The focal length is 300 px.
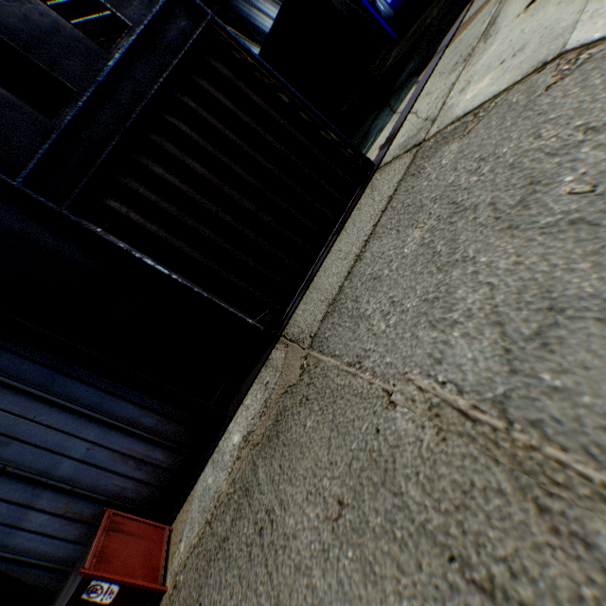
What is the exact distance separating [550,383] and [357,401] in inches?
66.0

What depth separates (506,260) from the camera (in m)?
2.72

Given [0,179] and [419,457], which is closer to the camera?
[419,457]

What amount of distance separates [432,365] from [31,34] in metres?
7.68

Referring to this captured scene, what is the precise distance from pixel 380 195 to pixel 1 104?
6.46 metres

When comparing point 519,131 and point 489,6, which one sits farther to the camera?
point 489,6

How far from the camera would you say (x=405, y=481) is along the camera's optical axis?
7.45 feet

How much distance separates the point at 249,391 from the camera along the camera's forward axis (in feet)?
20.0

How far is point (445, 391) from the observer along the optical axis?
8.26 ft

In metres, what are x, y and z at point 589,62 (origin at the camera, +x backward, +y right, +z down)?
(-3.21, 3.04, -2.56)

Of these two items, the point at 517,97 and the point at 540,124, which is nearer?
the point at 540,124

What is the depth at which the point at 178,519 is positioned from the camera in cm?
558

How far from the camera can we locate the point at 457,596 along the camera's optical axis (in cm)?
166

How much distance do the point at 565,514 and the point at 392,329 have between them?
6.72 feet

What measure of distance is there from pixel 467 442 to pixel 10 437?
22.6ft

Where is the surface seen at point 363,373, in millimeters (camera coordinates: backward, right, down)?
(-3389, 672, 789)

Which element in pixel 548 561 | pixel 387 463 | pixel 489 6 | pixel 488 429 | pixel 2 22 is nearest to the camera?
pixel 548 561

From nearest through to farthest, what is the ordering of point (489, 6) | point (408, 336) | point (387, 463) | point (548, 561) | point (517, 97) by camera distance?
point (548, 561) → point (387, 463) → point (408, 336) → point (517, 97) → point (489, 6)

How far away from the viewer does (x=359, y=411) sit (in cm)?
311

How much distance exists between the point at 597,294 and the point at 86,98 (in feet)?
23.9

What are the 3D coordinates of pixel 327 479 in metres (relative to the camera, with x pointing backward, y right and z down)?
(-2.96, 0.24, 1.73)

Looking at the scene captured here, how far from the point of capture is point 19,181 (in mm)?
4832

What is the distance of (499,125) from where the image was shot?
3.80 meters
